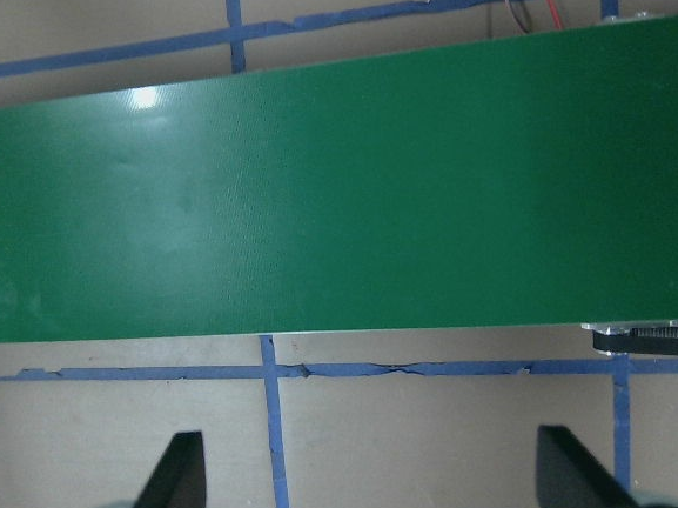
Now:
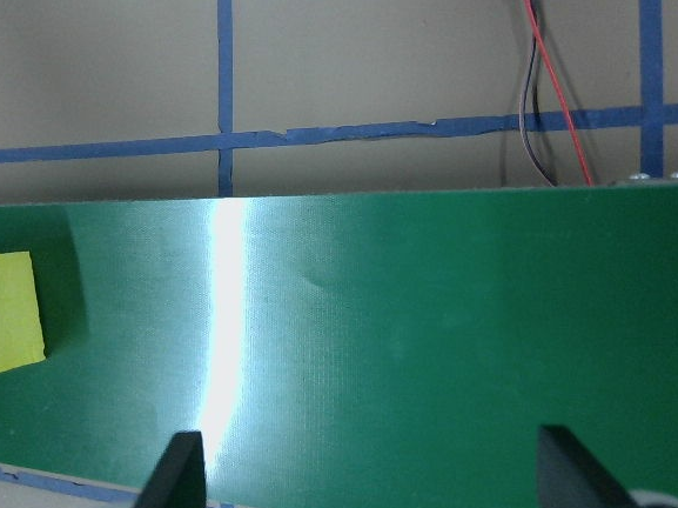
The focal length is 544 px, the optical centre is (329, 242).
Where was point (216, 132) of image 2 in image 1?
[226, 26]
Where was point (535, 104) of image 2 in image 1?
out of view
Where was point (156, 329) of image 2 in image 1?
[210, 195]
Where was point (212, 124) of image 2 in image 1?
[221, 19]
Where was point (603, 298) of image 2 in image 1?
[589, 115]
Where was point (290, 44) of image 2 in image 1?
out of view
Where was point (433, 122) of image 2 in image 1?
[427, 0]
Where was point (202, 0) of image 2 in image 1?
out of view
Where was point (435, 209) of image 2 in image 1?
[451, 59]
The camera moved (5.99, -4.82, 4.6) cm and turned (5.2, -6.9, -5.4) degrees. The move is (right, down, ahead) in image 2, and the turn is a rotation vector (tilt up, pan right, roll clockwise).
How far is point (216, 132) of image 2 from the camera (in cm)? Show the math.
Match in image 1: (226, 26)
Lens distortion: small
Without the rotation = (226, 26) rotated by (-5.2, 6.9, 5.4) degrees = (312, 78)
Shift in x = 312 - 216 = 96 px
Pixels from centre = 312 - 329 = -17 px
Depth = (focal length * move right - pixels from centre * move ahead) / shift = (544 * 5.99 - (-17) * 4.6) / 96 = (3258.56 - (-78.2)) / 96 = 3336.76 / 96 = 34.8 cm
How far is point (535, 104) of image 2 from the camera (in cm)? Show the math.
Match in image 1: out of view, so can't triangulate
Depth: about 28.9 cm
